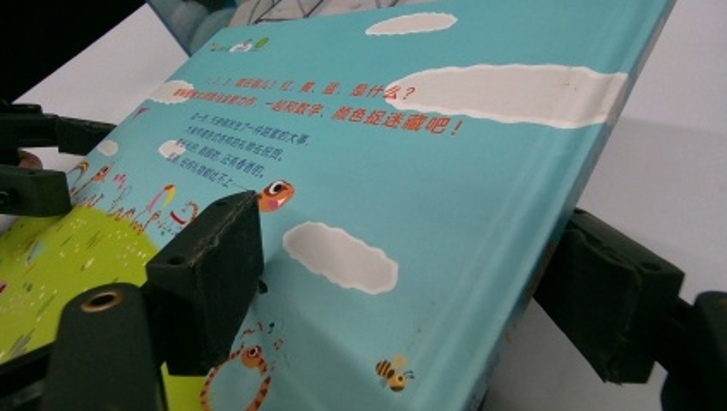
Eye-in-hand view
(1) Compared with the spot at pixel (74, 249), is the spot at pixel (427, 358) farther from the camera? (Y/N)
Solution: N
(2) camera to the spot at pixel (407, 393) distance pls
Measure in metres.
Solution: 0.064
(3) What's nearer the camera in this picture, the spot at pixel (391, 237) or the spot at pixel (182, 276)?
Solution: spot at pixel (182, 276)
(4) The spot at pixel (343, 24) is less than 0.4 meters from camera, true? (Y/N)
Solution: Y
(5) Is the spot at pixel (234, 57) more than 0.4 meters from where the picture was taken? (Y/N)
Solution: N
